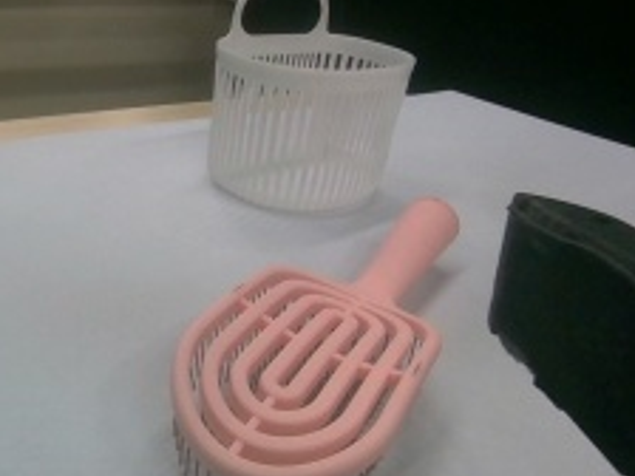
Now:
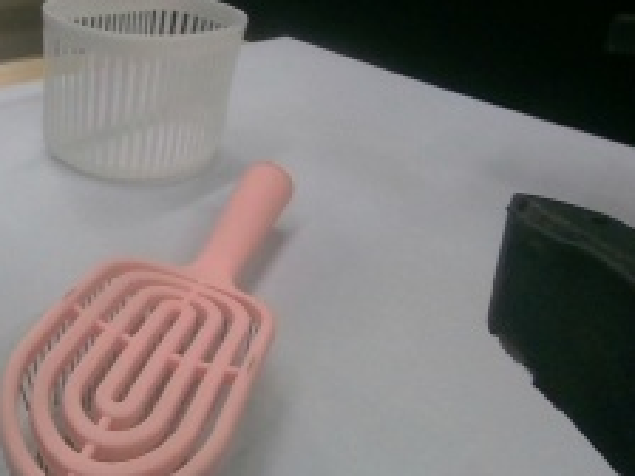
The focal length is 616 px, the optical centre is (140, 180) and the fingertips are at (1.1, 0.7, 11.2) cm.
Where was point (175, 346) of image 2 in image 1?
[337, 347]
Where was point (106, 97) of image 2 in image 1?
[271, 129]
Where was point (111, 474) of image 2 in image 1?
[276, 446]
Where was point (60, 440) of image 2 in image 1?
[228, 411]
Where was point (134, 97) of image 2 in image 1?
[299, 130]
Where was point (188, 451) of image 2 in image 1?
[351, 437]
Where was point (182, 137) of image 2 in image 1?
[344, 171]
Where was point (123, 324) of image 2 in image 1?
[287, 322]
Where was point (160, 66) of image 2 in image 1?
[325, 101]
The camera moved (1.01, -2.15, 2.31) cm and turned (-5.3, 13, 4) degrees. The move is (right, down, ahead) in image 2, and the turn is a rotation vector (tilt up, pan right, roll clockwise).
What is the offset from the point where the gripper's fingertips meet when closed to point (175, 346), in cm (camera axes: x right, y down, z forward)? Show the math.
In image 1: (337, 347)
Lens distortion: small
Corrected for the turn = (337, 347) rotated by (5.3, -13, -4) degrees = (197, 272)
Disparity in y = 272 - 346 = -74 px
Pixels from centre = 272 - 180 = 92 px
Depth = (focal length · move down - pixels from centre · move ahead) / disparity = (616 · (-2.15) - 92 · 2.31) / (-74) = (-1324.4 - 212.52) / (-74) = -1536.92 / (-74) = 20.8 cm
Right of the camera = (x - centre x) · depth / focal length = (175 - 140) · 20.8 / 616 = 1.2 cm
Down from the camera = (y - centre y) · depth / focal length = (346 - 180) · 20.8 / 616 = 5.6 cm
Offset = (right, down, depth) - fingertips = (1.2, 5.6, 20.8) - (1.1, 0.7, 11.2) = (0.1, 4.9, 9.6) cm
If I closed now, would that point be between the fingertips? no
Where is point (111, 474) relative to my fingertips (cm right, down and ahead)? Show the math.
In image 1: (276, 446)
Lens distortion: small
Corrected for the turn = (276, 446) rotated by (5.3, -13, -4) degrees = (147, 370)
Disparity in y = 370 - 474 = -104 px
Pixels from centre = 370 - 180 = 190 px
Depth = (focal length · move down - pixels from centre · move ahead) / disparity = (616 · (-2.15) - 190 · 2.31) / (-104) = (-1324.4 - 438.9) / (-104) = -1763.3 / (-104) = 17.0 cm
Right of the camera = (x - centre x) · depth / focal length = (111 - 140) · 17.0 / 616 = -0.8 cm
Down from the camera = (y - centre y) · depth / focal length = (474 - 180) · 17.0 / 616 = 8.1 cm
Offset = (right, down, depth) - fingertips = (-0.8, 8.1, 17.0) - (1.1, 0.7, 11.2) = (-1.9, 7.4, 5.8) cm
If I closed now, would that point be between the fingertips? no
